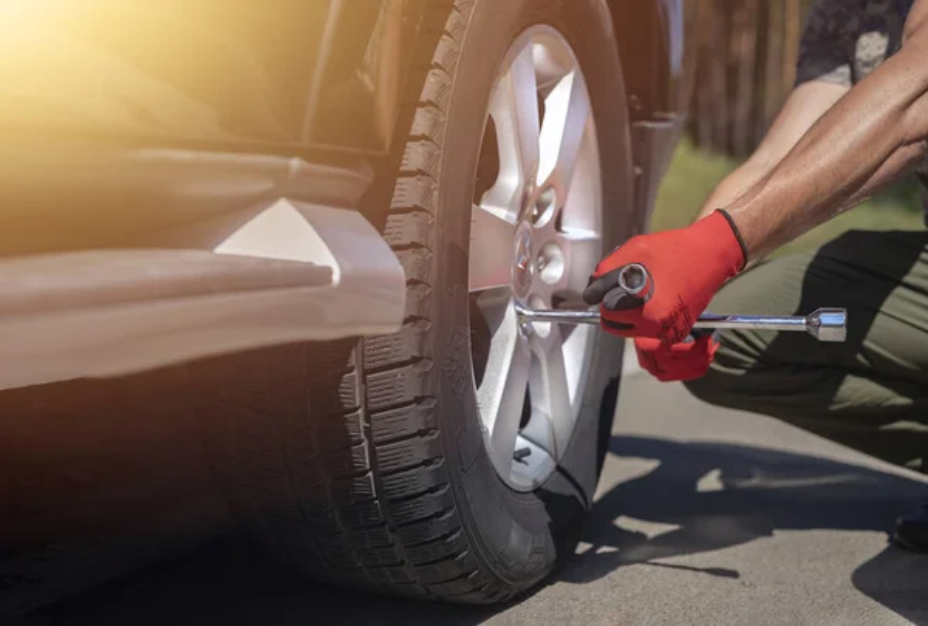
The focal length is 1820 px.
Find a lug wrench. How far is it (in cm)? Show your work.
Position in the image: (707, 320)
Edges: (518, 305), (846, 326)
Apparent size = √((846 - 518)² + (326 - 305)²) = 329 px
Real size ≈ 28.9 cm
Depth = focal length × real size / apparent size = 1820 × 28.9 / 329 = 159.9 cm
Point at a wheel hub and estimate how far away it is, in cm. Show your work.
Position in the image: (534, 254)
Edges: (525, 486), (543, 27)
Apparent size = √((543 - 525)² + (486 - 27)²) = 459 px
Real size ≈ 44.5 cm
Depth = focal length × real size / apparent size = 1820 × 44.5 / 459 = 176.4 cm
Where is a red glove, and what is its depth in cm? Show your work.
Position in the image: (668, 278)
Edges: (602, 323), (740, 235)
Apparent size = √((740 - 602)² + (323 - 235)²) = 164 px
Real size ≈ 14.6 cm
Depth = focal length × real size / apparent size = 1820 × 14.6 / 164 = 162.0 cm
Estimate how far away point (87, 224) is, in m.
1.287
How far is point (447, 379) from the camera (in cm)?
151.0
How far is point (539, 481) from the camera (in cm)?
173.5
